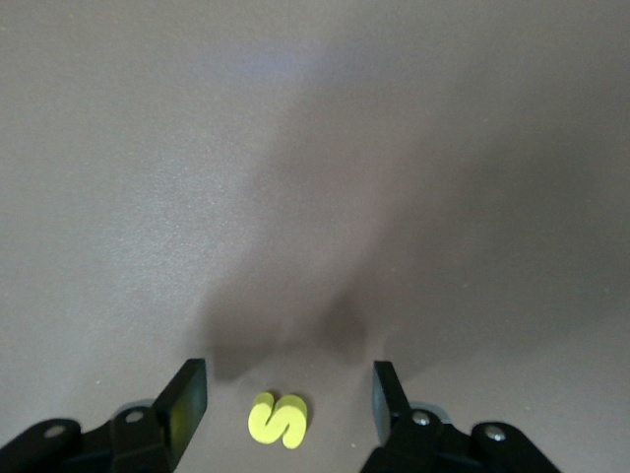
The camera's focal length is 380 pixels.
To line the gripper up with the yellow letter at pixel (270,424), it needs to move 9 mm left.
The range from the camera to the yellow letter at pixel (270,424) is 157 mm.
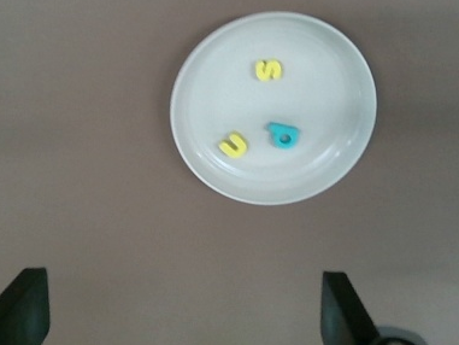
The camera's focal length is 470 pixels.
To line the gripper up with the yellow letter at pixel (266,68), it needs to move 59 mm right.
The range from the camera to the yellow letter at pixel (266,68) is 448 mm.
